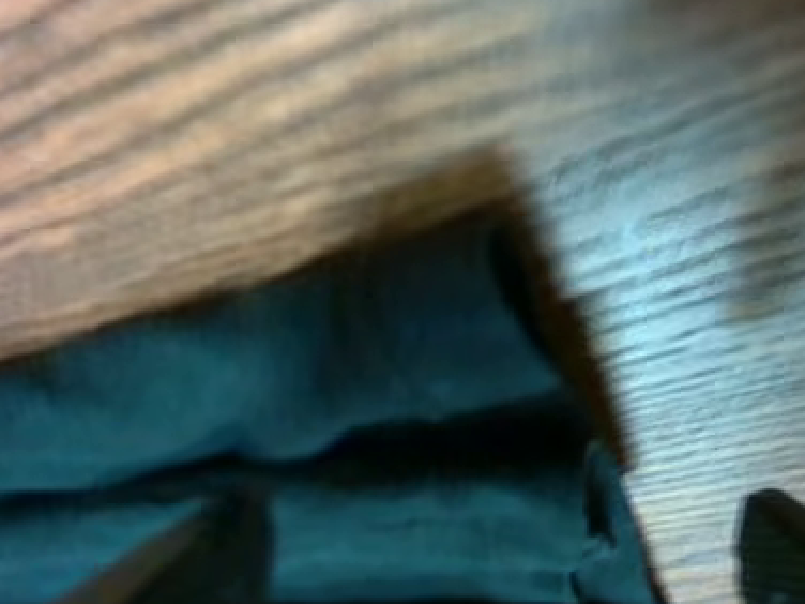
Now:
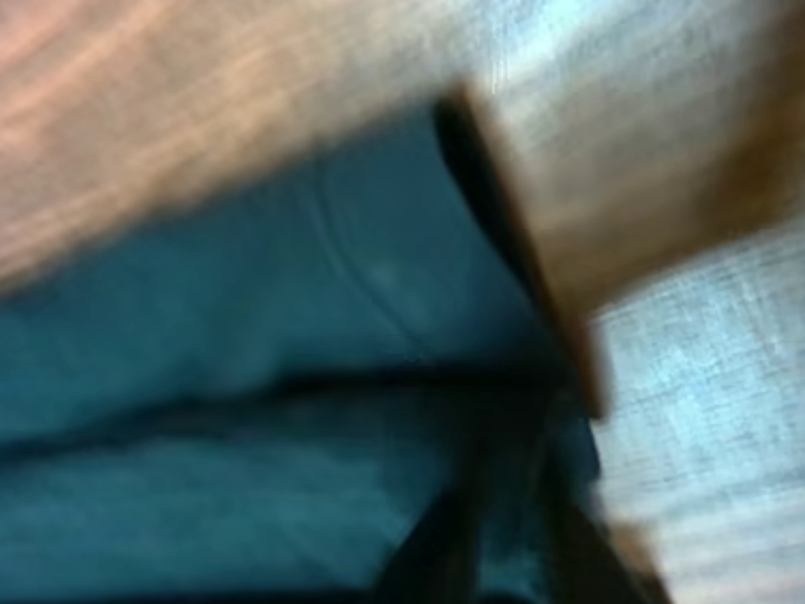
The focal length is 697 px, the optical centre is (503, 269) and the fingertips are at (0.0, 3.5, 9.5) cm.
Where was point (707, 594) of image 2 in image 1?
out of view
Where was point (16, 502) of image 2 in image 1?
[42, 546]
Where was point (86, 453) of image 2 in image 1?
[120, 507]
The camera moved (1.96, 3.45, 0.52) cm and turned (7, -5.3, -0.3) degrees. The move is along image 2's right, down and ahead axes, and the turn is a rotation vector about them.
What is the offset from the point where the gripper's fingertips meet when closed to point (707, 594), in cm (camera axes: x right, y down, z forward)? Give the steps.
In image 1: out of view, so can't triangulate
Depth by eye ≈ 13.8 cm
Right of the camera = (x − centre x) × depth ÷ focal length = (707 − 503) × 13.8 ÷ 697 = 4.0 cm
Down from the camera = (y − centre y) × depth ÷ focal length = (594 − 269) × 13.8 ÷ 697 = 6.4 cm
From the fingertips = (right, down, depth) − fingertips = (4.0, 6.4, 13.8) − (0.0, 3.5, 9.5) = (4.0, 2.9, 4.3) cm
If I closed now, would that point be between the fingertips? no
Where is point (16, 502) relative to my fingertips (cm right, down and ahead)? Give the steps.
In image 1: (42, 546)
Lens distortion: small
With the camera's turn undone = (42, 546) rotated by (-7, 5.3, 0.3) degrees = (105, 629)
Disparity in y = 629 − 502 = 127 px
Pixels from centre = 629 − 269 = 360 px
Depth = (focal length × move down − pixels from centre × move ahead) ÷ disparity = (697 × 3.45 − 360 × 0.52) ÷ 127 = (2404.65 − 187.2) ÷ 127 = 2217.45 ÷ 127 = 17.5 cm
Right of the camera ≈ -12.4 cm
Down from the camera ≈ 5.9 cm
From the fingertips = (right, down, depth) − fingertips = (-12.4, 5.9, 17.5) − (0.0, 3.5, 9.5) = (-12.4, 2.4, 8.0) cm
If I closed now, would that point be between the fingertips? no
